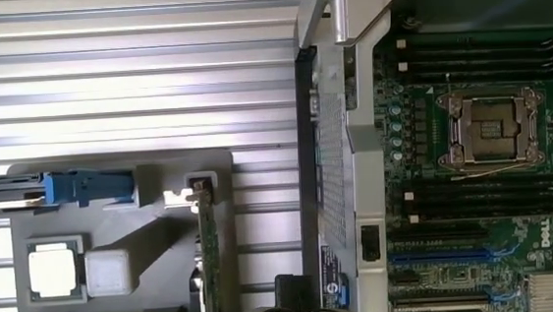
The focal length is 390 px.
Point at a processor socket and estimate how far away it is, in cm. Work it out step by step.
Position in the image: (492, 129)
Edges: (448, 131), (536, 128)
Span in the image = √((536 - 448)² + (131 - 128)²) = 88 px
Real span ≈ 8.3 cm
Distance from the camera = focal length · real span / span in the image = 390 · 8.3 / 88 = 36.8 cm
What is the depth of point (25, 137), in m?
0.378
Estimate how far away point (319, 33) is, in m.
0.289
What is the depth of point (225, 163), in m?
0.376
